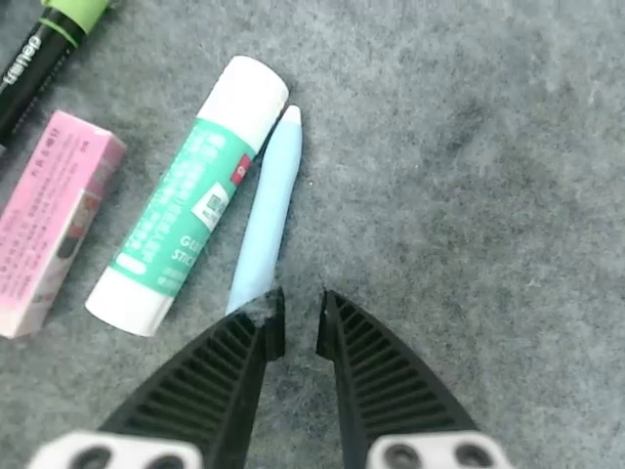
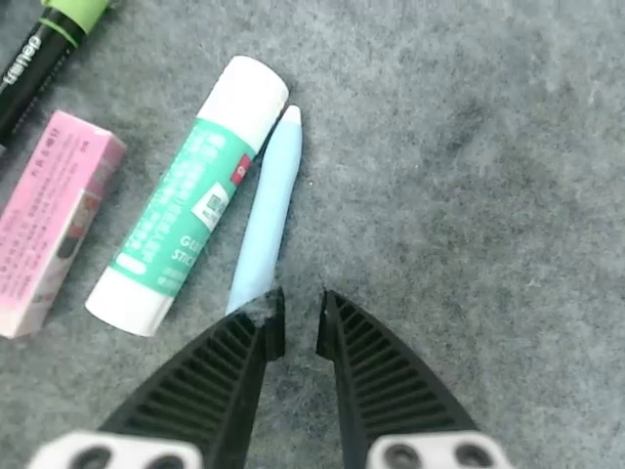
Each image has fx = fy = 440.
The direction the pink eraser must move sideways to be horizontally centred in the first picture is right.
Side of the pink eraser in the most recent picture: left.
